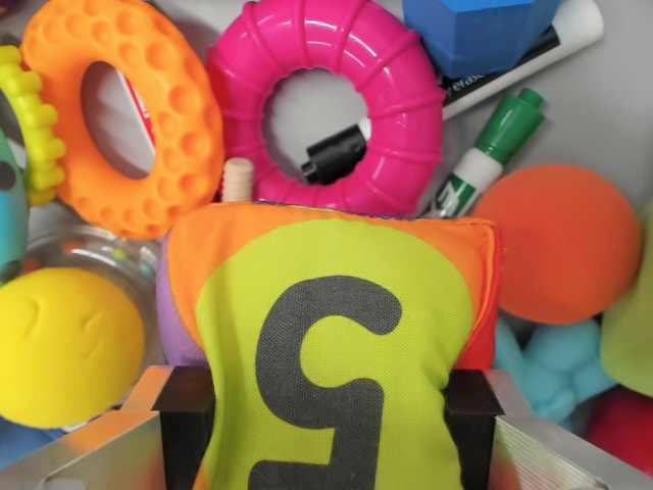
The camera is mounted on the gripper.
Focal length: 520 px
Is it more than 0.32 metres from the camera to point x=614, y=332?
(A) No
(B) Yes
(A) No
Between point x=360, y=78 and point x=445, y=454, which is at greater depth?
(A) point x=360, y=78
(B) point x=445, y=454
(A) point x=360, y=78
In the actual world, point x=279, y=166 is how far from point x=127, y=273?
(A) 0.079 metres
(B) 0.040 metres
(A) 0.079 metres
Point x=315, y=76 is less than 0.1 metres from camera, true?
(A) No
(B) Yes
(A) No
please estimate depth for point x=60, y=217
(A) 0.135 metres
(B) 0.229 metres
(B) 0.229 metres
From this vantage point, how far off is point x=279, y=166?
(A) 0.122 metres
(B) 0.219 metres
(B) 0.219 metres
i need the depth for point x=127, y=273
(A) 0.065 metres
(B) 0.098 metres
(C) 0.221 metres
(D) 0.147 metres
(C) 0.221 metres
